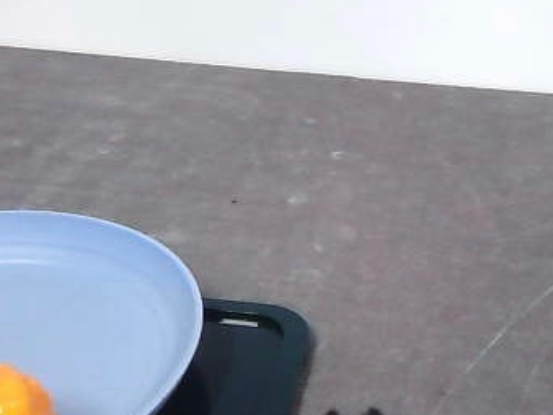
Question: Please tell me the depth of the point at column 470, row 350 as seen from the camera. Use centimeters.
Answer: Approximately 34.8 centimeters.

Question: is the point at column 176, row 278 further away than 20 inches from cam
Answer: No.

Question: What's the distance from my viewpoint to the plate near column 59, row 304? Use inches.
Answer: Approximately 14.5 inches.

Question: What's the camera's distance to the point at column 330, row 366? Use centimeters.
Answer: Approximately 33.7 centimeters.

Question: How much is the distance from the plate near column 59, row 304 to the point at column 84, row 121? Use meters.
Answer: Approximately 0.274 meters.

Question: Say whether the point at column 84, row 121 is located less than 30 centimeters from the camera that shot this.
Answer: No.

